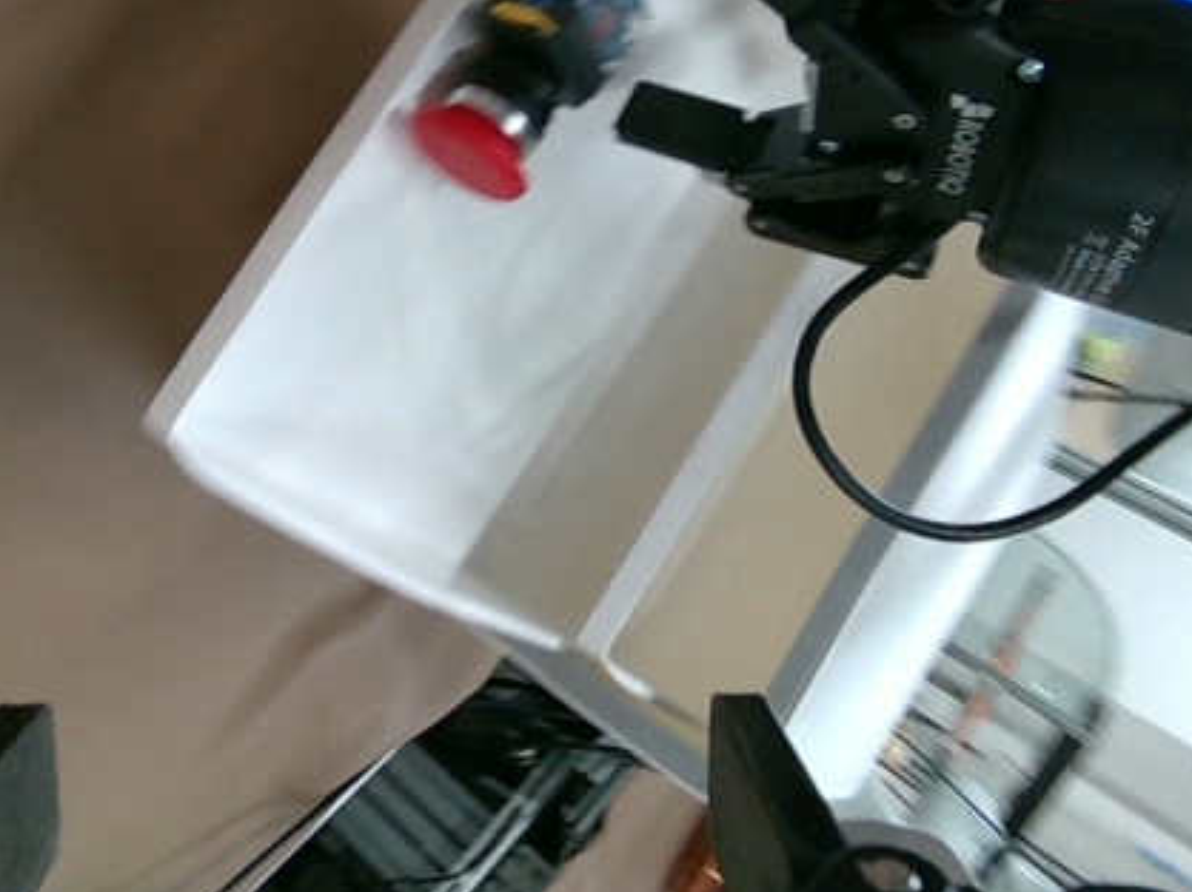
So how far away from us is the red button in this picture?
305 millimetres
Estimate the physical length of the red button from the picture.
36 millimetres
